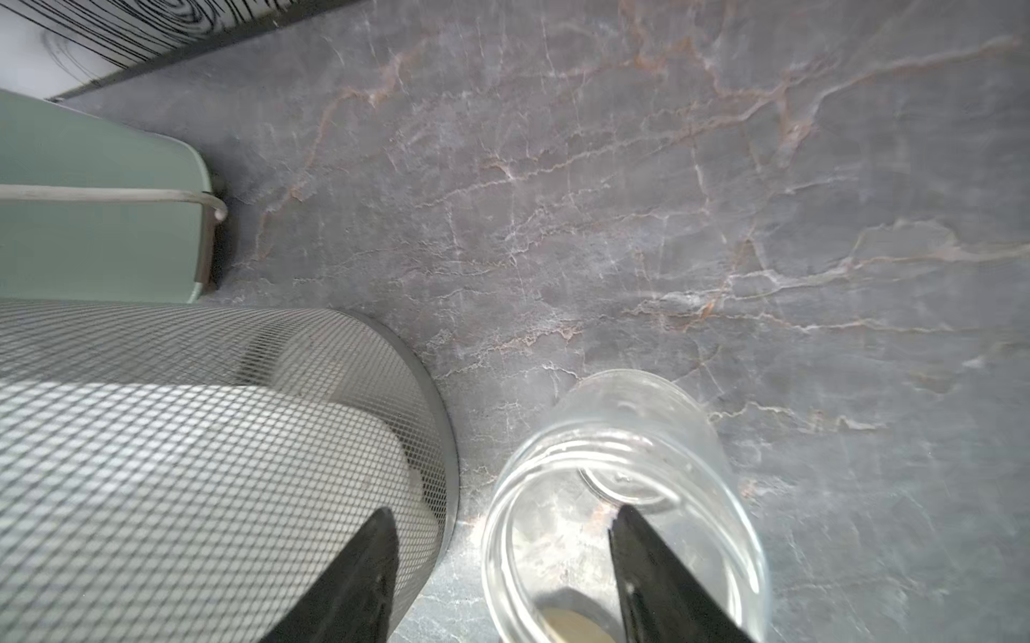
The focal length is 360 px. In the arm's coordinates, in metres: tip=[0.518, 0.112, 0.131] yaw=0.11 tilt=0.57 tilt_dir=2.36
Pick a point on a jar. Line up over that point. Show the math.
Jar: pixel (552, 592)
Where the gripper would land: (584, 410)
Offset right in the image ~ -0.018 m
Offset up in the image ~ -0.109 m
Image right, in the arm's axes = (cos(yaw), sin(yaw)) = (cos(0.11), sin(0.11)) = (0.994, 0.110)
Image up, in the arm's axes = (-sin(yaw), cos(yaw)) = (-0.110, 0.994)
Move = offset right * image right + offset up * image up = -0.018 * (0.994, 0.110) + (-0.109) * (-0.110, 0.994) = (-0.006, -0.110) m
New position = tip + move = (0.518, 0.112) + (-0.006, -0.110) = (0.512, 0.002) m
Length of the move = sqrt((-0.006)**2 + (-0.110)**2) = 0.110 m
Lined up before the move (within 0.02 m)? 0.110 >= 0.02, so no
